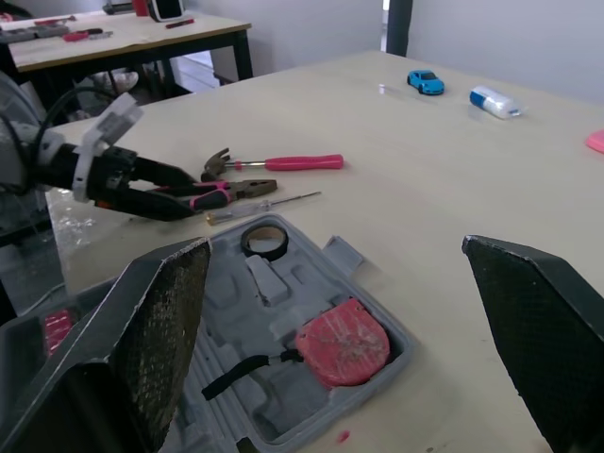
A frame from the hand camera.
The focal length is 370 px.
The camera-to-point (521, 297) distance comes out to 0.077 metres.
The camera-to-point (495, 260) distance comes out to 0.087 metres.
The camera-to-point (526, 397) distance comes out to 0.076 metres.
